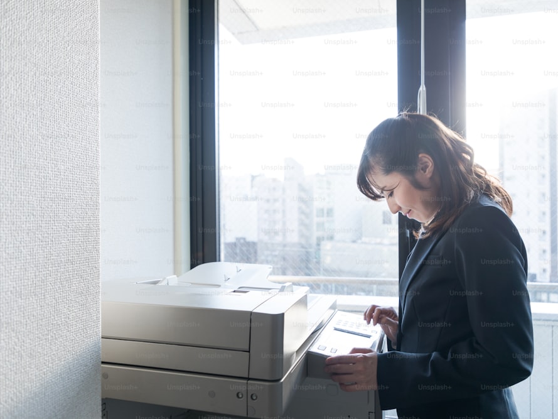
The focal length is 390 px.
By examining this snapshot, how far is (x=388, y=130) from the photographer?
1.10 metres

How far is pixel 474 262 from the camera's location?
88 centimetres

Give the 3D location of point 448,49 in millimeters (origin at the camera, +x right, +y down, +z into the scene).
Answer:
(695, -656, 1607)

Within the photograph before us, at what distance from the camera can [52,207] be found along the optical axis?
0.58 meters

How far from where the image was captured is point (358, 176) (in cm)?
120

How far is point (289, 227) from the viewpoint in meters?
1.87

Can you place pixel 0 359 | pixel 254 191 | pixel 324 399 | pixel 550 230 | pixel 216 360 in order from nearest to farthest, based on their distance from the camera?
pixel 0 359 < pixel 216 360 < pixel 324 399 < pixel 550 230 < pixel 254 191

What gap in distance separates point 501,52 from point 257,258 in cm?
139

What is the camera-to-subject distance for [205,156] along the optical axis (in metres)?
1.99

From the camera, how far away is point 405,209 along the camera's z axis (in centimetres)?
114

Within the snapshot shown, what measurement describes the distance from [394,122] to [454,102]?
66cm

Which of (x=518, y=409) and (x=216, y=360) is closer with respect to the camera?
(x=216, y=360)

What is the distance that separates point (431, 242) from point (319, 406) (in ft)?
1.72

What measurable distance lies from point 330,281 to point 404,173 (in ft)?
2.89

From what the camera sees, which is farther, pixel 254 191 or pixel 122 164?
pixel 254 191

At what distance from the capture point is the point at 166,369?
2.86ft

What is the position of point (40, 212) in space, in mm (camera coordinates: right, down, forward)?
(-339, 4, 556)

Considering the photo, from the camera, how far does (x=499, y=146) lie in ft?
5.23

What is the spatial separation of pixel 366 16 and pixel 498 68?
23.8 inches

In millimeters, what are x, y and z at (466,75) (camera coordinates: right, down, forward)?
(766, -548, 1605)

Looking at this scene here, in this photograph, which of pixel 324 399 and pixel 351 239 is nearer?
pixel 324 399

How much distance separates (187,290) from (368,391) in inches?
20.8

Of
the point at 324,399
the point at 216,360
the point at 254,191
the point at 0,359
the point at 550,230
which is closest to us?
the point at 0,359
